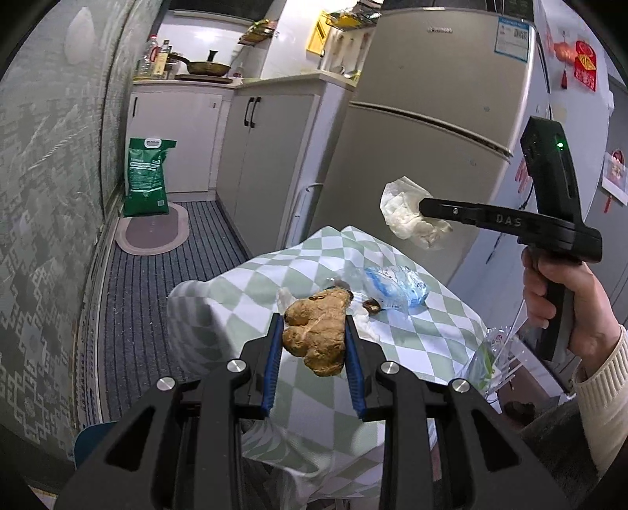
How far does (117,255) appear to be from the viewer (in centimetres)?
76.1

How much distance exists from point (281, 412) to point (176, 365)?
0.57 m

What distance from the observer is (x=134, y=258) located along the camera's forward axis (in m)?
0.79

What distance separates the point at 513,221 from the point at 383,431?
16.8 centimetres

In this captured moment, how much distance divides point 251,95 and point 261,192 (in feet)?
1.63

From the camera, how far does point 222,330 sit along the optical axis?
164 mm

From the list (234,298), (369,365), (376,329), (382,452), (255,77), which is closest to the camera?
(369,365)

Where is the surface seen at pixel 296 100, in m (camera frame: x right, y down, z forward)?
(-0.042, -0.455, 0.578)

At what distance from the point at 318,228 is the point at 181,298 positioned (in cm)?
48.5

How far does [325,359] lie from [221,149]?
1.44 metres

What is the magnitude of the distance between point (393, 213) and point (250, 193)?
77.2cm

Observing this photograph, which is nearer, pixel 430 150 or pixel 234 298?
pixel 234 298

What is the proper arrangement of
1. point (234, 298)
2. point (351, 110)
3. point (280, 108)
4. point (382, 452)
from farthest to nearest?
point (280, 108) > point (351, 110) > point (234, 298) > point (382, 452)

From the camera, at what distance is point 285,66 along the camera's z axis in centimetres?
108.1

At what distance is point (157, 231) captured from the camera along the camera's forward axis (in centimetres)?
98.0

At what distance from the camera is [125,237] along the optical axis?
33.92 inches

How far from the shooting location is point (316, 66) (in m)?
1.15

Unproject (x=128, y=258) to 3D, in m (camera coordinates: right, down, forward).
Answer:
(-0.750, -0.004, 0.775)

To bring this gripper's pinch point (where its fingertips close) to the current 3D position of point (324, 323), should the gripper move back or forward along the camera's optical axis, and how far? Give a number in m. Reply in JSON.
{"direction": "back", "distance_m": 0.019}

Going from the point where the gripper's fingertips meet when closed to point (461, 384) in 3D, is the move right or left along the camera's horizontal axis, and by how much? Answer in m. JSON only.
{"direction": "right", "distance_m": 0.051}

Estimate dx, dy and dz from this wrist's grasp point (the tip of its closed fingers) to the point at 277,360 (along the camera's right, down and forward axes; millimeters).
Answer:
(-14, 7, -37)

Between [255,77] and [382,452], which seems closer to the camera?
[382,452]

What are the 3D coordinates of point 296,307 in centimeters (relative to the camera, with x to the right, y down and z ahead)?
(-0.8, 2.5, 12.4)

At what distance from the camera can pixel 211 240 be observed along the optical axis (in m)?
1.06

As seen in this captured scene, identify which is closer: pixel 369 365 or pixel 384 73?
pixel 369 365

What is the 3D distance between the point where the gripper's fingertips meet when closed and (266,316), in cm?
7.5

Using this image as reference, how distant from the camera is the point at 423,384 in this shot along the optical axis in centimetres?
7.0
